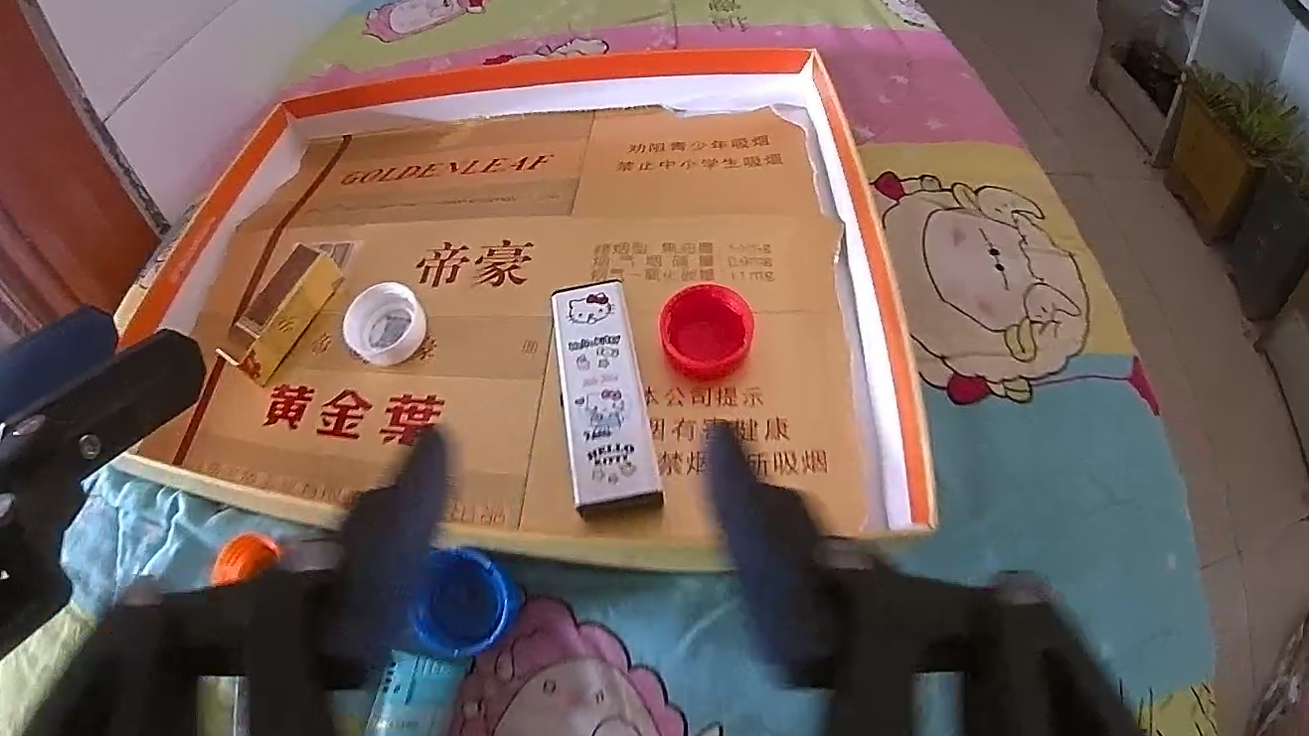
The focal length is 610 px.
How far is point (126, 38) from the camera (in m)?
0.293
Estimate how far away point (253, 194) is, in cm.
30.0
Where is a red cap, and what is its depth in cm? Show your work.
Pixel: (707, 322)
Endpoints: (659, 332), (752, 332)
Apparent size = 752 − 659 = 93 px
True size ≈ 3.1 cm
Distance = focal length × true size ÷ apparent size = 610 × 3.1 ÷ 93 = 20.3 cm
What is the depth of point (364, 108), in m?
0.322
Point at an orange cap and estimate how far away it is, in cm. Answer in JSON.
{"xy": [248, 555], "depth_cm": 16.6}
